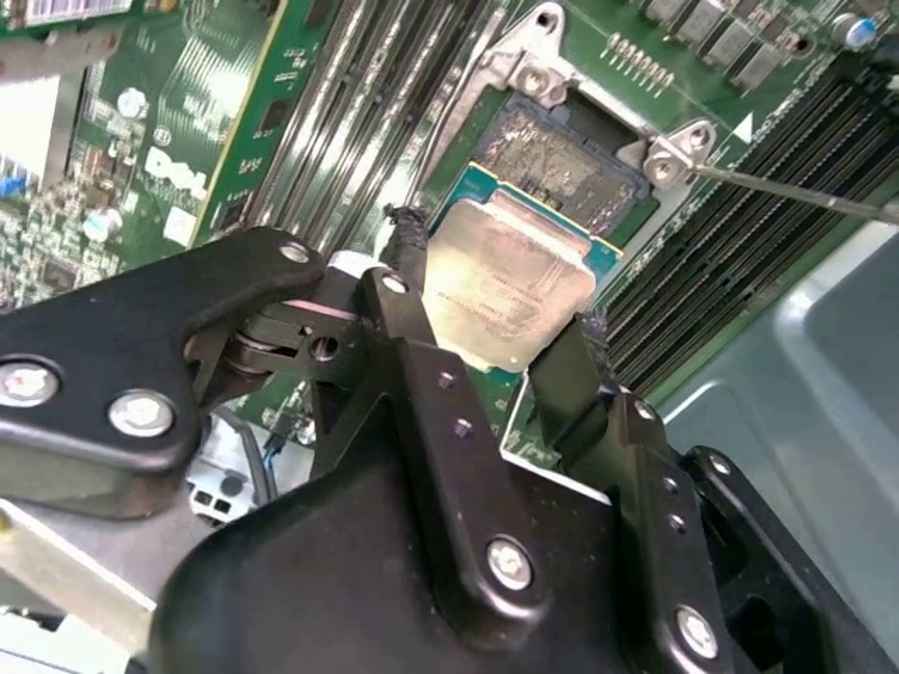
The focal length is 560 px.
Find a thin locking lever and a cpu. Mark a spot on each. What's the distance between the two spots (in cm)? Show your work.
Thin locking lever: pixel (794, 193), depth: about 12.7 cm
Cpu: pixel (512, 281), depth: about 14.2 cm
Difference in the image plane: about 6.6 cm
Depth difference = 14.2 - 12.7 = 1.5 cm
Total distance = sqrt(difference in the image plane^2 + depth difference^2) = sqrt(6.6^2 + 1.5^2) = 6.8 cm
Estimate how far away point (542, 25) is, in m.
0.150
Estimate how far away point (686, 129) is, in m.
0.160
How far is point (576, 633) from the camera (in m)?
0.066
